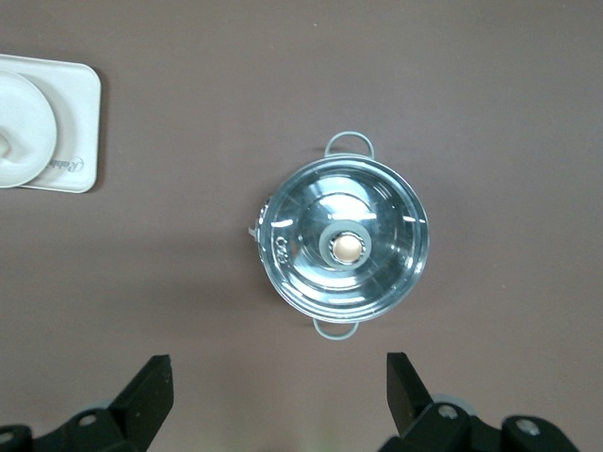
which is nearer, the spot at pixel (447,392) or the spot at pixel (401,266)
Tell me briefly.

Going with the spot at pixel (401,266).

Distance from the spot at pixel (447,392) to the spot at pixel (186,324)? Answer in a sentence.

It's about 508 mm.

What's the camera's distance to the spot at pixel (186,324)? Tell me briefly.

677 mm or so.

